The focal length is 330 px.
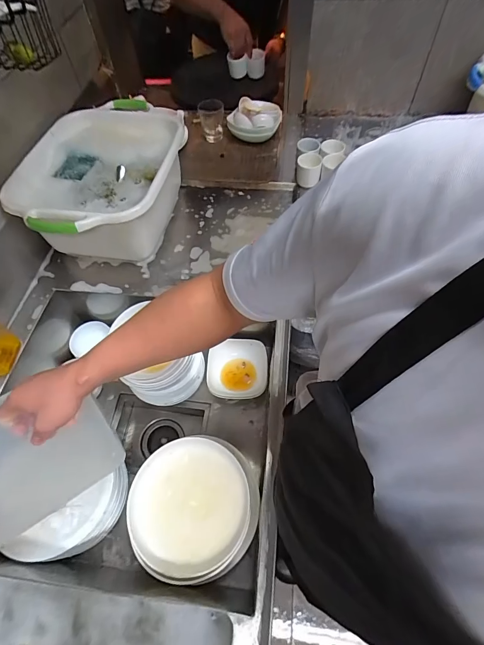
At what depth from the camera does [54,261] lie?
2.745 ft

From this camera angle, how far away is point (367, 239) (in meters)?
0.223

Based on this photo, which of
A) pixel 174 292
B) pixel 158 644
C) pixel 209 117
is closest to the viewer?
pixel 174 292

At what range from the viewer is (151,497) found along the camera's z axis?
2.078 ft

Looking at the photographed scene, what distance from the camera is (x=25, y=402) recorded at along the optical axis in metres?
0.441

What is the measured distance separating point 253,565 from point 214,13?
6.083ft

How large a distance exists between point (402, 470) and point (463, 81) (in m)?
1.301

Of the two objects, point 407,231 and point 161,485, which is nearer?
point 407,231

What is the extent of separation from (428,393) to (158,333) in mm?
328

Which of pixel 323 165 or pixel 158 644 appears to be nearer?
pixel 158 644

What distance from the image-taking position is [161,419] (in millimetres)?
912

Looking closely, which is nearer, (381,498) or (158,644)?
(381,498)

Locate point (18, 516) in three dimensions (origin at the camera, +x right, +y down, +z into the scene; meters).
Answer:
(-0.329, 0.285, 0.487)

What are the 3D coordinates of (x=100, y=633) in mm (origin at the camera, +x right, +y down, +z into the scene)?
(-232, 513, 546)

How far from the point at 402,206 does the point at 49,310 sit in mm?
857

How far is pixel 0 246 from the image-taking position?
78.8 cm

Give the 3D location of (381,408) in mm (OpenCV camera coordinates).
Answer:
(91, 56, 216)

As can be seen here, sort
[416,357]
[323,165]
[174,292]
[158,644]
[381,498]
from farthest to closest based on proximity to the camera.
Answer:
[323,165], [158,644], [174,292], [381,498], [416,357]

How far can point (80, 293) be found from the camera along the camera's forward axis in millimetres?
808

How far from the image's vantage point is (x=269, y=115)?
1.003 meters

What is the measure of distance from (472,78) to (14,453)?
1342 mm

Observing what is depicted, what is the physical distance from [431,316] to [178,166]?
83.7cm

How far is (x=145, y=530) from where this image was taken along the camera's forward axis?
0.605m
